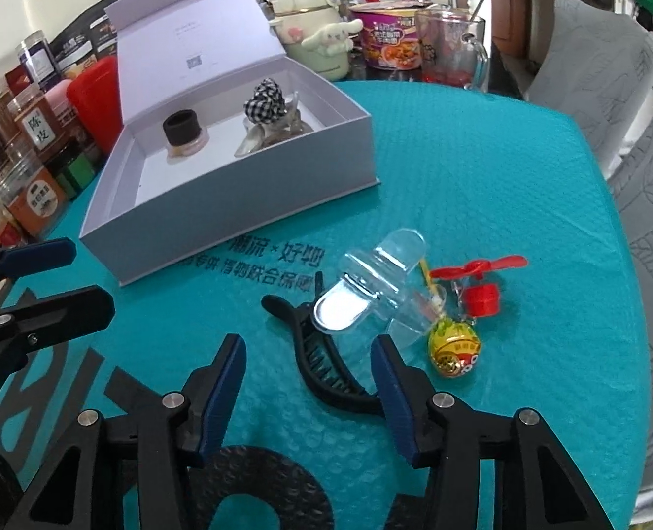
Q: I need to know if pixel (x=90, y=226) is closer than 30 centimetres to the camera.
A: yes
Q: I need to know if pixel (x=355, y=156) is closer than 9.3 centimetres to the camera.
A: no
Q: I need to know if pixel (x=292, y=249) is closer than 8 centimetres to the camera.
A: no
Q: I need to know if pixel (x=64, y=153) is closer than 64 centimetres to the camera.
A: yes
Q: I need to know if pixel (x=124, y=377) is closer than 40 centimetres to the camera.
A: yes
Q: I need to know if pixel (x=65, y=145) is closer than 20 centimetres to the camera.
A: no
